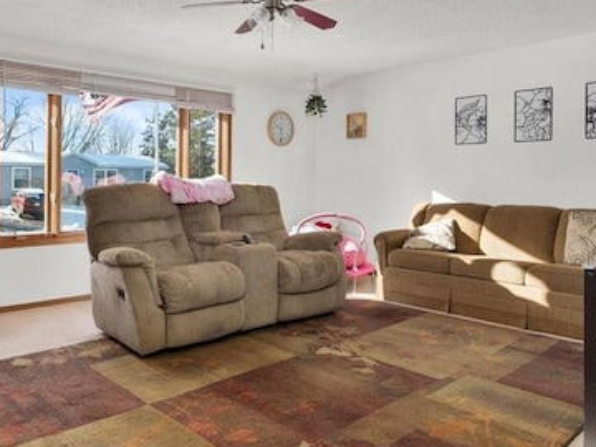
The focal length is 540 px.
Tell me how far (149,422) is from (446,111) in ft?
14.2

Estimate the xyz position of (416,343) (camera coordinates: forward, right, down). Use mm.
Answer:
(3720, 751, 779)

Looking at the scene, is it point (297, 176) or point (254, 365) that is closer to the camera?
point (254, 365)

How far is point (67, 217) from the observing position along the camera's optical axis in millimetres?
4724

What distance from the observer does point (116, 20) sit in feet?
12.6

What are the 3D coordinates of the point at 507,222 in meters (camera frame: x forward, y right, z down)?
(4.86, 1.73, -0.01)

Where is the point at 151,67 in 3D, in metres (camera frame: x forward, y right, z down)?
(5.14, -1.44, -1.53)

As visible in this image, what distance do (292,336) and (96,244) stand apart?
1467 millimetres

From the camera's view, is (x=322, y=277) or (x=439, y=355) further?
(x=322, y=277)

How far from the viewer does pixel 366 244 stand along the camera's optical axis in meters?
6.22

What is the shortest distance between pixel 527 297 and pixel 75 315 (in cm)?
344

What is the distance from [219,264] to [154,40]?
2084 millimetres

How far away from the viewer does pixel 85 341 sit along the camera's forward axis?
3.49 m

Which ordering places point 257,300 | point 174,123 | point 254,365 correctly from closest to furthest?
point 254,365, point 257,300, point 174,123

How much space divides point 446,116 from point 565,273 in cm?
204

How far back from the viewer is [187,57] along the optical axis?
502 cm

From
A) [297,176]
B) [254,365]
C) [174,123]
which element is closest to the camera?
[254,365]

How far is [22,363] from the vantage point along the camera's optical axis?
3.03 m

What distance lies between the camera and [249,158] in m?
6.10

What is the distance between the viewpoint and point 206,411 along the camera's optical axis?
2.51 meters

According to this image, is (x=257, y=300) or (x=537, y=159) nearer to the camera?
(x=257, y=300)

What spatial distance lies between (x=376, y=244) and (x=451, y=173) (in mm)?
1115

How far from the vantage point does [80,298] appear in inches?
186
